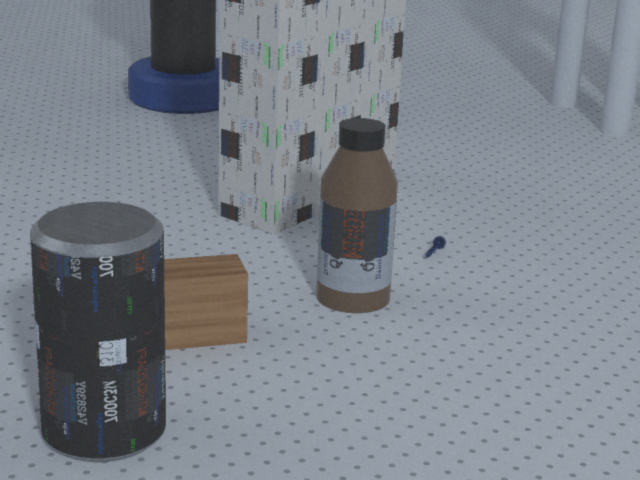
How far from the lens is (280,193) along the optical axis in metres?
0.908

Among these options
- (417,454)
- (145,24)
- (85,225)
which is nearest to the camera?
(85,225)

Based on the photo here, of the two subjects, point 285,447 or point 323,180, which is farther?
point 323,180

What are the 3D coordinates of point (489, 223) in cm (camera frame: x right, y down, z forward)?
(13.5, -1.3, 95.5)

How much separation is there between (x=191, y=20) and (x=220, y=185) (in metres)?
0.309

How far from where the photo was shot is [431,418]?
26.52 inches

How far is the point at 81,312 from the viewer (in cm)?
58.3

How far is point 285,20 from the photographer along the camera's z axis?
85.8 cm

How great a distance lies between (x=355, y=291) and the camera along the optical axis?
0.788 metres

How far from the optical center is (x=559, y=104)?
1.275m

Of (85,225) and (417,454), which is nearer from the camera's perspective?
(85,225)

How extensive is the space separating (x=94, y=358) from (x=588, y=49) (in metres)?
1.084

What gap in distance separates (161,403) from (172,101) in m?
0.606

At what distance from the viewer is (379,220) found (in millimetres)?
773

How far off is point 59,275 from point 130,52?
34.81 inches

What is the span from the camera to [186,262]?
74.5cm

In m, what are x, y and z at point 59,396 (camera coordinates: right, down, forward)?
(-0.131, 0.079, 0.606)
